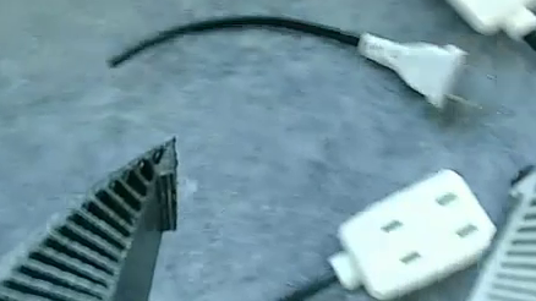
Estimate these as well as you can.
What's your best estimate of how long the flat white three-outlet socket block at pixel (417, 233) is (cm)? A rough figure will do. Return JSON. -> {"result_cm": 6}
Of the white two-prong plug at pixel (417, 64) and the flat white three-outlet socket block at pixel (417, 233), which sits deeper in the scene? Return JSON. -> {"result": "white two-prong plug"}
